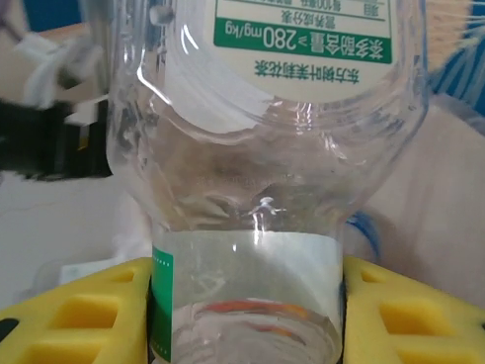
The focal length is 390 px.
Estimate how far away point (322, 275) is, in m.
0.072
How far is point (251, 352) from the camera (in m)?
0.067
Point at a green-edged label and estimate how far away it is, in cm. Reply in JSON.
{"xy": [163, 261], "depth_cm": 7.4}
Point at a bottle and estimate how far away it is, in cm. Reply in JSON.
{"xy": [269, 42], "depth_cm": 7.5}
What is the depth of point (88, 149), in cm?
30.3
